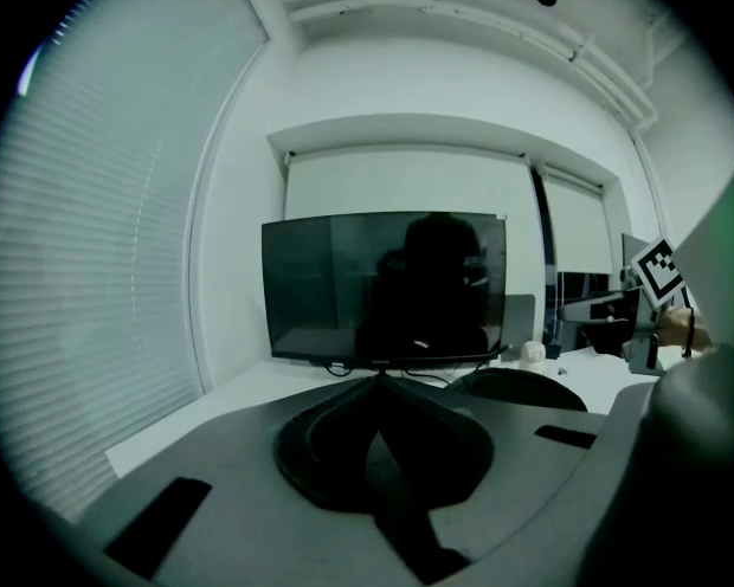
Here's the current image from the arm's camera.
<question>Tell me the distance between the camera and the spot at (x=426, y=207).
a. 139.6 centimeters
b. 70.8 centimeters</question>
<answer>b</answer>
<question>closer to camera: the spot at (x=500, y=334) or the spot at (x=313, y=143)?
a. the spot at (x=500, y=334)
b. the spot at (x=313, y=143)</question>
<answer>a</answer>
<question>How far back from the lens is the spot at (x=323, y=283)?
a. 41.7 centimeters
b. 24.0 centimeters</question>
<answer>a</answer>
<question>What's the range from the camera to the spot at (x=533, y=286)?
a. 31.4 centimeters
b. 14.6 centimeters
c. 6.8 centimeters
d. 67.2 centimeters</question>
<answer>d</answer>
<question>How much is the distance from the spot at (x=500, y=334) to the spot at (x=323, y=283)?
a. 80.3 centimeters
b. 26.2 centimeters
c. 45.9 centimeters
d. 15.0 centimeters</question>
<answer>c</answer>
